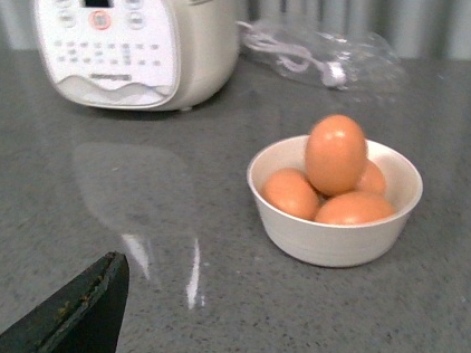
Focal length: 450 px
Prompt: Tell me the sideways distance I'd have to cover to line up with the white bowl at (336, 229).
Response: 1.3 inches right.

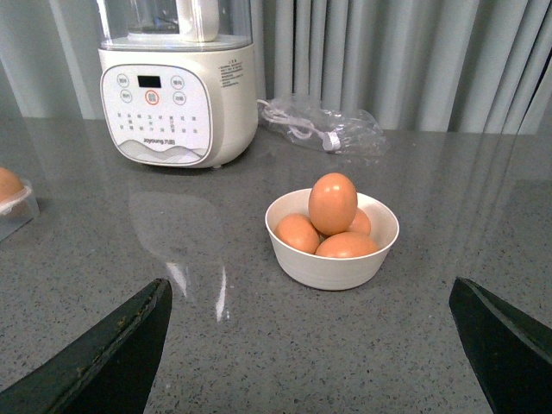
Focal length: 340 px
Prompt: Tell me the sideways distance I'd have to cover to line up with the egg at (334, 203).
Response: 1.5 inches right.

